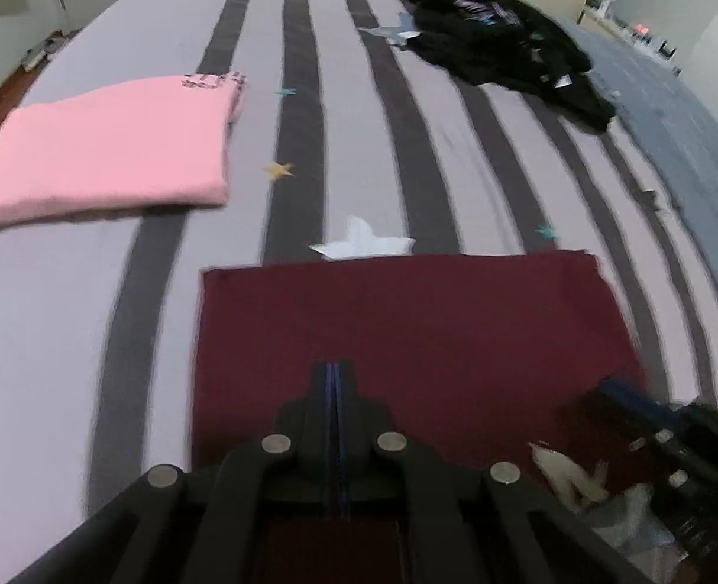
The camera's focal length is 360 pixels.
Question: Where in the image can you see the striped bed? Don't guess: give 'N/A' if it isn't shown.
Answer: (44, 360)

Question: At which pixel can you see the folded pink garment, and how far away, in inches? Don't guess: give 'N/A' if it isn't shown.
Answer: (103, 147), 8.7 in

